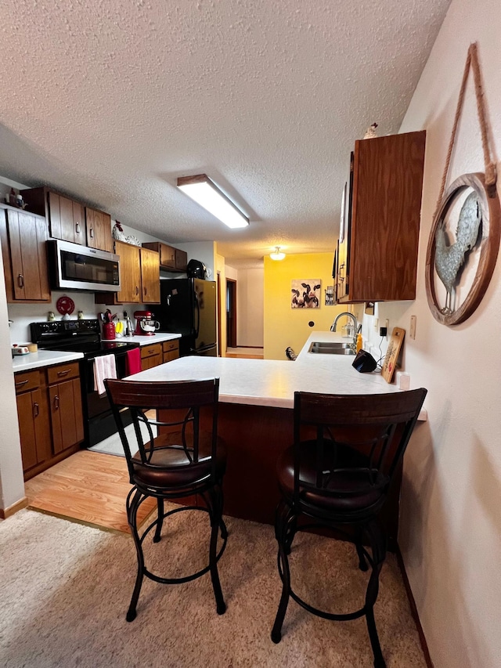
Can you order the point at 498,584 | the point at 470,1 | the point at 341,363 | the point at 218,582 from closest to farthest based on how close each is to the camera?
the point at 498,584
the point at 470,1
the point at 218,582
the point at 341,363

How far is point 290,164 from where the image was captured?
221cm

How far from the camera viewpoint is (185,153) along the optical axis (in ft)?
6.63

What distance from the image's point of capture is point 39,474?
7.12 feet

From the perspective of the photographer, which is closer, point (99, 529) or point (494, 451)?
point (494, 451)

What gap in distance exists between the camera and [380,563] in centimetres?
98

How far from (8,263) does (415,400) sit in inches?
114

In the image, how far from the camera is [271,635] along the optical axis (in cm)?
107

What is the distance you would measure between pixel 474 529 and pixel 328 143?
226cm

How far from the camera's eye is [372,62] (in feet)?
4.20

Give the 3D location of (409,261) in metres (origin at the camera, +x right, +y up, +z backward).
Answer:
(0.78, 0.35, -1.31)

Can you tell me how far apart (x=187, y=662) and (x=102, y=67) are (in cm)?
254

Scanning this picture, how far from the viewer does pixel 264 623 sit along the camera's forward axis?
112 cm

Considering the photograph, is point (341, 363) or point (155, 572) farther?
point (341, 363)

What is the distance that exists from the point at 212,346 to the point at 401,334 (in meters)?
3.69

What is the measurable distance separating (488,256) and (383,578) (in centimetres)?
153

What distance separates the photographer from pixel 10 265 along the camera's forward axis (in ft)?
7.10

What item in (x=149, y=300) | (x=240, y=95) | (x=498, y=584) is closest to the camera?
(x=498, y=584)

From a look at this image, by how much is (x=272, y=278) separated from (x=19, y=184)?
4.38m

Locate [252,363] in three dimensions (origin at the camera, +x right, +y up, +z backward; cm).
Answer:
(1, -22, -195)

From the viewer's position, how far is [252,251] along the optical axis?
5.65m

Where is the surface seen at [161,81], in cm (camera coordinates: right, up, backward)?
(-45, 128, -136)

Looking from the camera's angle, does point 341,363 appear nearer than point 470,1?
No
